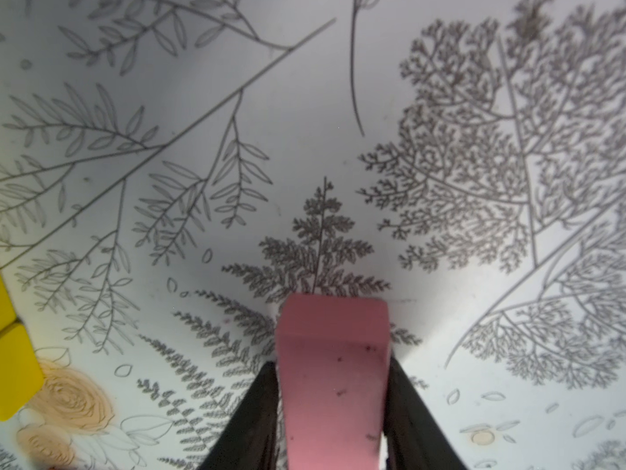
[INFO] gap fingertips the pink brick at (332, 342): 0.9 in
